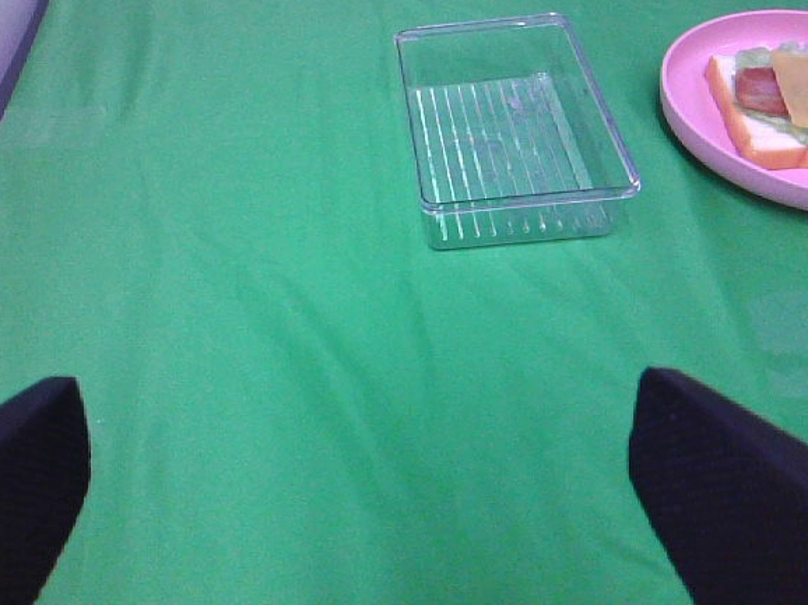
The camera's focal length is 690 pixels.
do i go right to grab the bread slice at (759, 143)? Yep
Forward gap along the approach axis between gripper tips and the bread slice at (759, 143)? The bread slice at (759, 143) is 35.1 cm ahead.
